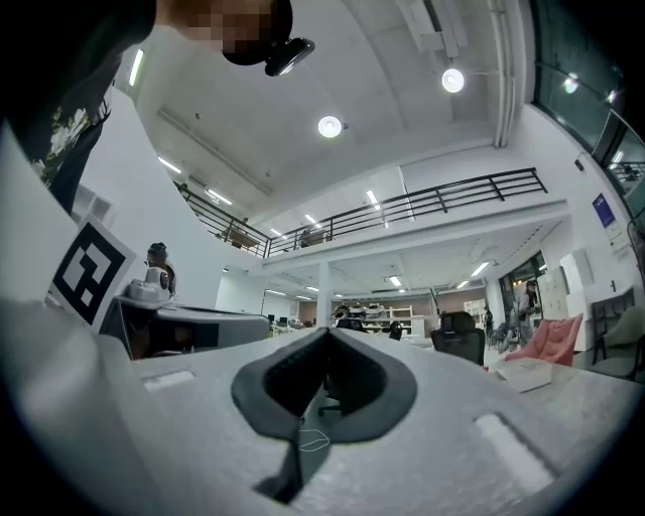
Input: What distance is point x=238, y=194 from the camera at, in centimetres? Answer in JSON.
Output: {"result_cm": 658.7}
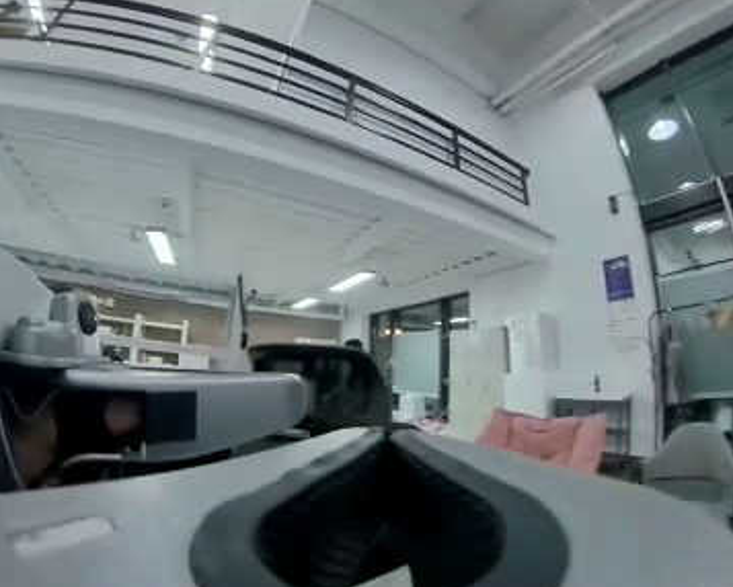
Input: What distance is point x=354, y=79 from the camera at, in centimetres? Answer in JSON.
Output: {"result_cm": 266.0}
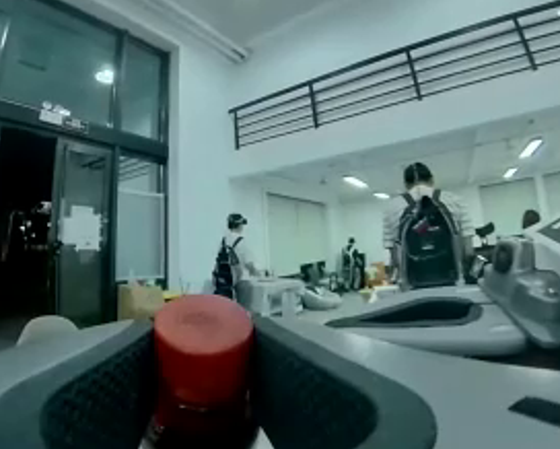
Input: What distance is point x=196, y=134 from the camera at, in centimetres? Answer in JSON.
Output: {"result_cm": 503.9}
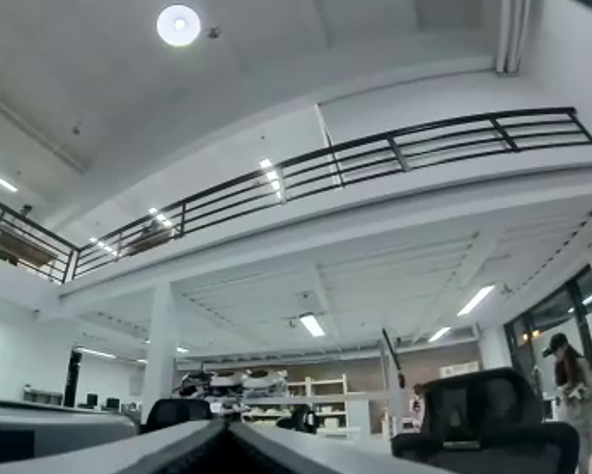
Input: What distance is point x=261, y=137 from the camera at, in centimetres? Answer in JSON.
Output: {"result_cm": 551.3}
